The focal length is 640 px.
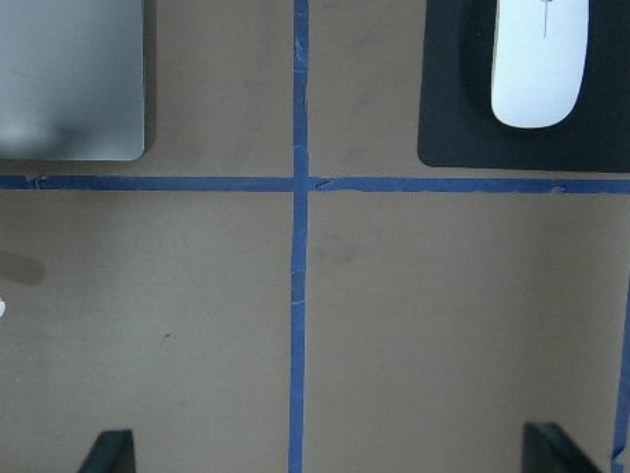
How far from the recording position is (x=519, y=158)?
17.46 inches

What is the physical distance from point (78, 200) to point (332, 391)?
226 millimetres

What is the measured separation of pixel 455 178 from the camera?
0.44 m

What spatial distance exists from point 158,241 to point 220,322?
0.07m

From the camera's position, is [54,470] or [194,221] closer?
[194,221]

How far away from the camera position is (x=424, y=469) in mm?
483

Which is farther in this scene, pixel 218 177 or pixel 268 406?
pixel 268 406

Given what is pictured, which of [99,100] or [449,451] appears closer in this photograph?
[99,100]

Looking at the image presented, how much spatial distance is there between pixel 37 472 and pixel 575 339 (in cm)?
40.5

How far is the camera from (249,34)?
419 mm

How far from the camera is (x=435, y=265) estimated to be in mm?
455

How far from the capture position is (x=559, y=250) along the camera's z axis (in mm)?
458

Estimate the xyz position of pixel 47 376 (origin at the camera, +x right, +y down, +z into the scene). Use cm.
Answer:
(-19.4, 10.2, 45.7)

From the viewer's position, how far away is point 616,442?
0.49 metres

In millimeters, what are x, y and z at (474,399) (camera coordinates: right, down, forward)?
(115, 118, 475)

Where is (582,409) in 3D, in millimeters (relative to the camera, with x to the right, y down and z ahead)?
(194, 125, 481)

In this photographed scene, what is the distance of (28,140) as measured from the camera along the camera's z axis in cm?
41.8

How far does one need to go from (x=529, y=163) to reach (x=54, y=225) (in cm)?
33.1

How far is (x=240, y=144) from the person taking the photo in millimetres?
432

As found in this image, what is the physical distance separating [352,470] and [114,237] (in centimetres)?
24.3

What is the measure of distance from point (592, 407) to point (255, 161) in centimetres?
30.2
